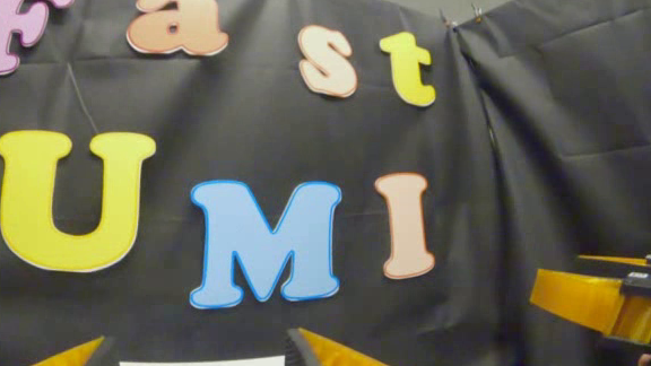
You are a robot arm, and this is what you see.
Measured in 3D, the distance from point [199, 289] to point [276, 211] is 0.261 m.
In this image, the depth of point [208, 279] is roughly 0.700 m.
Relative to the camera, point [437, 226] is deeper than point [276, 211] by 0.235 m.
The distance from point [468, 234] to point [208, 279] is 0.788 m.
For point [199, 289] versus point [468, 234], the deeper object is point [468, 234].
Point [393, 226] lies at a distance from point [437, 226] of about 0.181 m.
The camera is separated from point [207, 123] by 0.776 m.
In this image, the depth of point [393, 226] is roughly 0.958 m.
